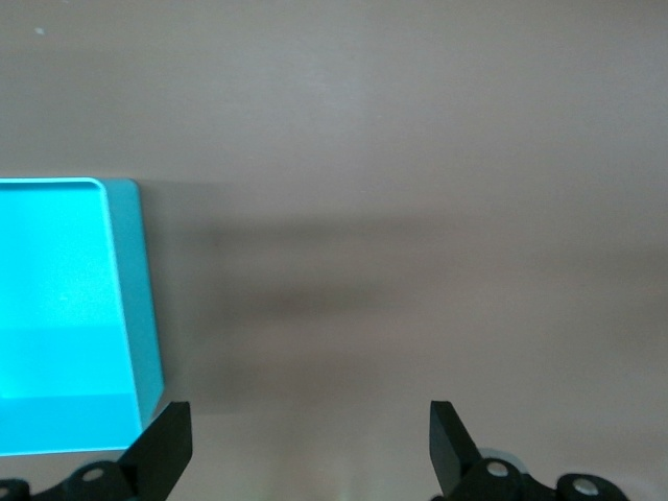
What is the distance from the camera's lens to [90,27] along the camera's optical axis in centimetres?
44.2

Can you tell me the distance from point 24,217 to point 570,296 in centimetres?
72.9

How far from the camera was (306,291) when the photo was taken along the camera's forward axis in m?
0.545

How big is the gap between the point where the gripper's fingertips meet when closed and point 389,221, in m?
0.383

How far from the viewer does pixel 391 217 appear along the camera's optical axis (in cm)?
52.3

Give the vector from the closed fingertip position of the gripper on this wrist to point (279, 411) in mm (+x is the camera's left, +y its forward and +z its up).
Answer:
(75, 430, -169)

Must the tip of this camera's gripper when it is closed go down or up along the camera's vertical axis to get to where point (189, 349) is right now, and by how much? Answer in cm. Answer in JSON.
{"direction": "down", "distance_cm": 6.8}

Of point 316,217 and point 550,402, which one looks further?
point 550,402

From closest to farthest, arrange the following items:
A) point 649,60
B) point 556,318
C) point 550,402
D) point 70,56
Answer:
1. point 70,56
2. point 649,60
3. point 556,318
4. point 550,402

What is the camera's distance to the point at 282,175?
49.9 cm

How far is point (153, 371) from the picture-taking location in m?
0.531

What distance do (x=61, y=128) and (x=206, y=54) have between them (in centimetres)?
19.2

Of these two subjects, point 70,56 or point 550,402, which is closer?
point 70,56

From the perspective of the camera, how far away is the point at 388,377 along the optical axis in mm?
589

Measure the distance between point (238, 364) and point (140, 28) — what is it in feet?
1.417

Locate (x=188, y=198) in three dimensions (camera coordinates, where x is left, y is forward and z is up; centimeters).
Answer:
(18.4, 50.0, 7.0)

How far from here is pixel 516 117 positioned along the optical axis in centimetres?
49.7

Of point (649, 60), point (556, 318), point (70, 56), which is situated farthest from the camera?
point (556, 318)

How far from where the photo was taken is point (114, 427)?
1.663ft

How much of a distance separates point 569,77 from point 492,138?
11.4 centimetres

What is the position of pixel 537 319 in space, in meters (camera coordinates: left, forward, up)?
(-0.287, 0.578, -0.093)

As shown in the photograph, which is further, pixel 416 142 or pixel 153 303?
pixel 153 303

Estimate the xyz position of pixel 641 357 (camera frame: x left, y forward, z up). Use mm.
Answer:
(-462, 609, -156)

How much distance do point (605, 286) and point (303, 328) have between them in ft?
1.421

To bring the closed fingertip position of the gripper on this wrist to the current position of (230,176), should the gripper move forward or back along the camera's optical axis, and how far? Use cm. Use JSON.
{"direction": "forward", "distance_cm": 33.2}

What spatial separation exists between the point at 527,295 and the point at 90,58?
24.52 inches

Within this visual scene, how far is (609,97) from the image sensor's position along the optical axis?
0.497 m
